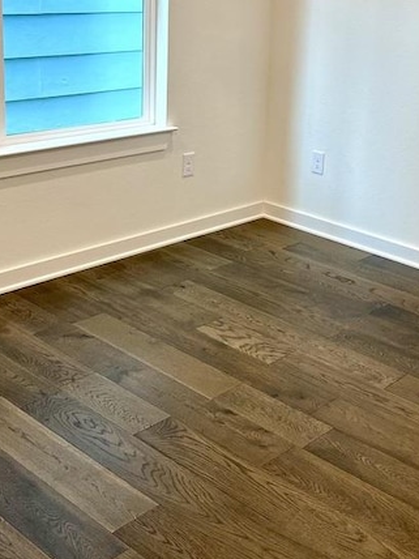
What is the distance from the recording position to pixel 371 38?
3709 millimetres

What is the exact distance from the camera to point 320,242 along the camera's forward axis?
413 cm

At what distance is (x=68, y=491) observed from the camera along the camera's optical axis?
7.51ft

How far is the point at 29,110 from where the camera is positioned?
339cm

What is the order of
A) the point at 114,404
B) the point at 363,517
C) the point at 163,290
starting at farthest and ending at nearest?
the point at 163,290, the point at 114,404, the point at 363,517

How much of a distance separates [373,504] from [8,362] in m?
1.37

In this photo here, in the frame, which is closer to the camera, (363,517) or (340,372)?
(363,517)

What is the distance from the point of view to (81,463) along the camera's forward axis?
2.41 m

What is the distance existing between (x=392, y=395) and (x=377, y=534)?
70 centimetres

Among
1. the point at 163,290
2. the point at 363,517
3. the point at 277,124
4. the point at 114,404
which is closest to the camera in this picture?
the point at 363,517

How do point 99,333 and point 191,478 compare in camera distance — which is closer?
point 191,478

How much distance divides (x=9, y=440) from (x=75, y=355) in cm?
52

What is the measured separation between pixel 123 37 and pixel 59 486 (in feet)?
7.03

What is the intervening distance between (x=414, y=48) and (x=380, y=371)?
61.7 inches

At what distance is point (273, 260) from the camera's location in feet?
12.7

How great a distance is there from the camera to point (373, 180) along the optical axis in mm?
3921

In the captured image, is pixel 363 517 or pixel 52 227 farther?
pixel 52 227

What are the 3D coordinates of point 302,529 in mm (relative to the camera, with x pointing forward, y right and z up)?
(2154, 243, -640)

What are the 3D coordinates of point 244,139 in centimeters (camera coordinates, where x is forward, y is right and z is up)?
(425, 19, 76)

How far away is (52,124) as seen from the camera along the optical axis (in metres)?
3.50

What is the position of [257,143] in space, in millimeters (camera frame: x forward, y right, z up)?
(4339, 264, 749)

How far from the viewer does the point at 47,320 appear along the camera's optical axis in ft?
10.6

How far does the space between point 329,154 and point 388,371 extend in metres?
1.53
